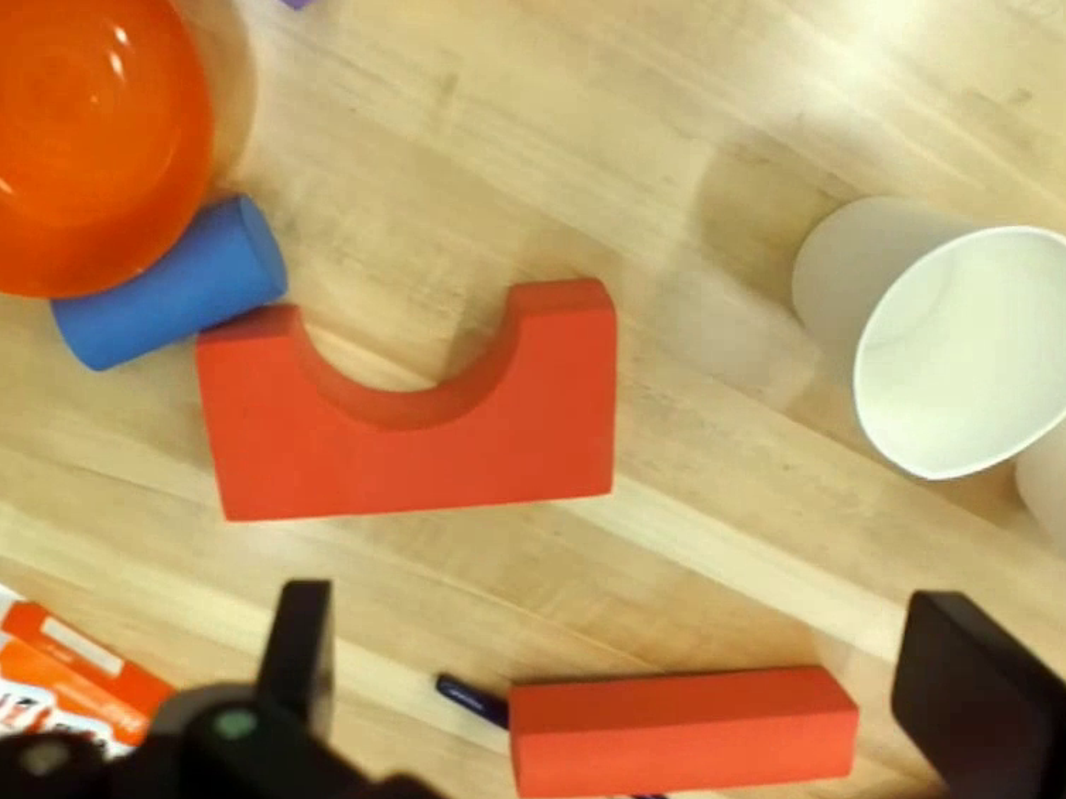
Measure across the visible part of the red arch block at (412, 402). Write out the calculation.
Physical size ~ 15.0 cm
Edge pixels: (205, 420), (616, 385)
Size in the image = sqrt((616 - 205)**2 + (420 - 385)**2) = 412 px
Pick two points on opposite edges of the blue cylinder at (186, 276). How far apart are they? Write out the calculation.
Physical size ~ 8.0 cm
Edge pixels: (60, 330), (275, 240)
Size in the image = sqrt((275 - 60)**2 + (330 - 240)**2) = 233 px
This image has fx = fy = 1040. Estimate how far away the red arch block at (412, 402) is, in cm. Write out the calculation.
Depth = focal length * physical size / size in the image = 1040 * 15.0 / 412 = 37.9 cm
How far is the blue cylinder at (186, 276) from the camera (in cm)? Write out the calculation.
Depth = focal length * physical size / size in the image = 1040 * 8.0 / 233 = 35.7 cm
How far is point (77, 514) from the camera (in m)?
0.437
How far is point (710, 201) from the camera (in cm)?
37.7
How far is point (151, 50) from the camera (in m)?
0.347
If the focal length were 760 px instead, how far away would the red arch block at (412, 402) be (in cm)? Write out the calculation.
Depth = focal length * physical size / size in the image = 760 * 15.0 / 412 = 27.7 cm
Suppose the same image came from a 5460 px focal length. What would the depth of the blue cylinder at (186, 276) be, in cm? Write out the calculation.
Depth = focal length * physical size / size in the image = 5460 * 8.0 / 233 = 187.5 cm
